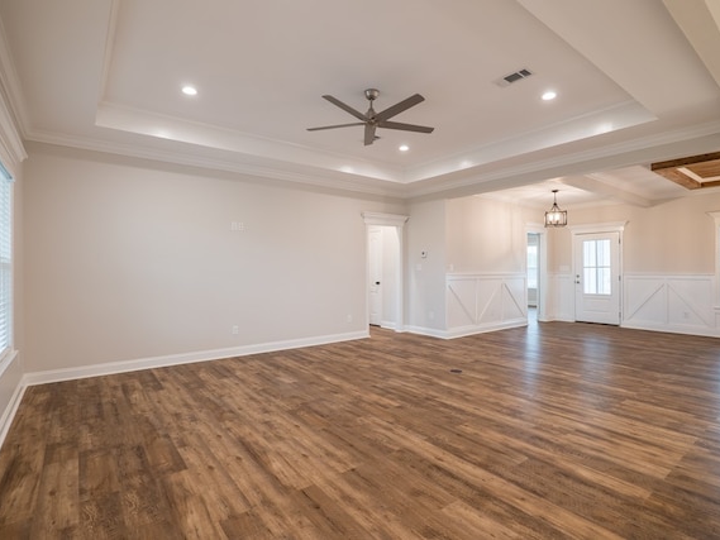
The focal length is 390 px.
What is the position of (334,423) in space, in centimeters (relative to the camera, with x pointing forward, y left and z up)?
(317, 21, -125)

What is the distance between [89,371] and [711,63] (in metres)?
6.37

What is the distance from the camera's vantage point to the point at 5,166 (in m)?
3.14

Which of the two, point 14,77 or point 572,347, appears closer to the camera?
point 14,77

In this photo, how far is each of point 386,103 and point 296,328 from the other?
3.68 meters

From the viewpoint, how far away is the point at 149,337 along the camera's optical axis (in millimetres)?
4922

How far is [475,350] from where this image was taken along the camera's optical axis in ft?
19.3

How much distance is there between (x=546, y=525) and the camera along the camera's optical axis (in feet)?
6.15

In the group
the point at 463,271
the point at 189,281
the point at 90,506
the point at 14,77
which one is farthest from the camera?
the point at 463,271

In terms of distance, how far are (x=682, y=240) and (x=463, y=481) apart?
7954 millimetres

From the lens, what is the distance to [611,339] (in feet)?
22.4

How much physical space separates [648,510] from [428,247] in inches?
218

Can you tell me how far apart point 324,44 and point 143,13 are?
4.12 ft

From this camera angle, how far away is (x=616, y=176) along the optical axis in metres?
6.23

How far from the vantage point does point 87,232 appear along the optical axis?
14.9 ft

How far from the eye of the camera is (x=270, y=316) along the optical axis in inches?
233

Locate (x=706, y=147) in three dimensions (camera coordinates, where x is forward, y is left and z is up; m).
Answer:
(4.11, -3.68, 1.30)

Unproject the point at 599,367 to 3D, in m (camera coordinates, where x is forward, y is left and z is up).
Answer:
(4.88, -3.02, -1.23)

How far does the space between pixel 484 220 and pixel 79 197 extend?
656 cm

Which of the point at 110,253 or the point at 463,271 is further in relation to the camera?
the point at 463,271

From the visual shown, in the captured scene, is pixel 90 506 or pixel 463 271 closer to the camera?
pixel 90 506

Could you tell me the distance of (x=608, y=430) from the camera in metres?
2.97

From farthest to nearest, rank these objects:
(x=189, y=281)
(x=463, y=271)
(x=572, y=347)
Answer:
(x=463, y=271) → (x=572, y=347) → (x=189, y=281)
